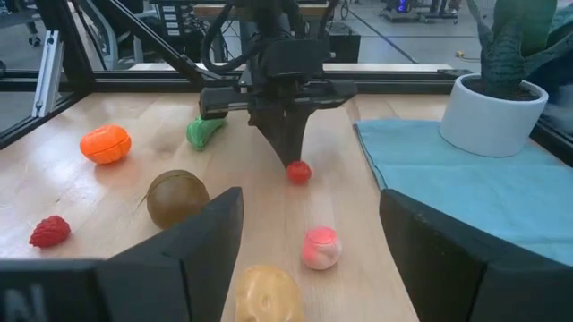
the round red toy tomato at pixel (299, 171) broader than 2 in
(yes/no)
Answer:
no
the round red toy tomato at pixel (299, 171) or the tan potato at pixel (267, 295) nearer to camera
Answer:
tan potato
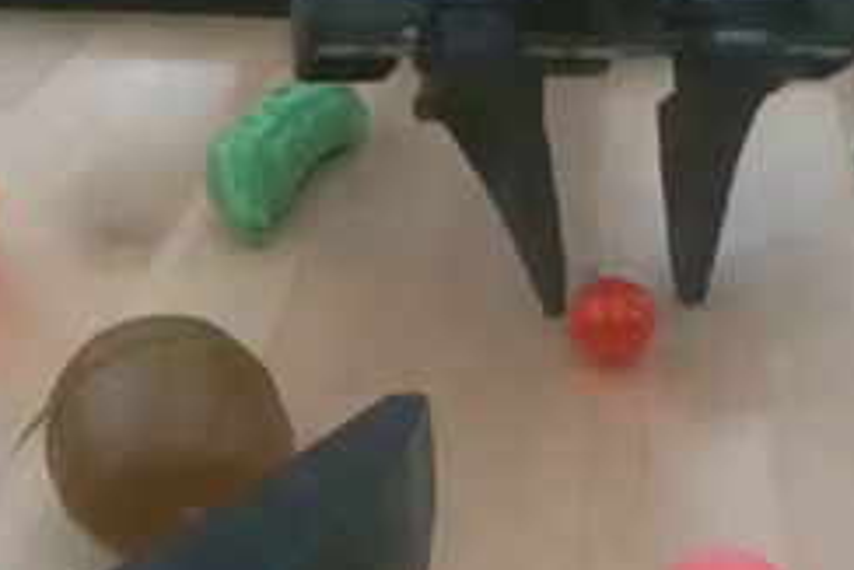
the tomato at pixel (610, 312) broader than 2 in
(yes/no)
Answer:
no
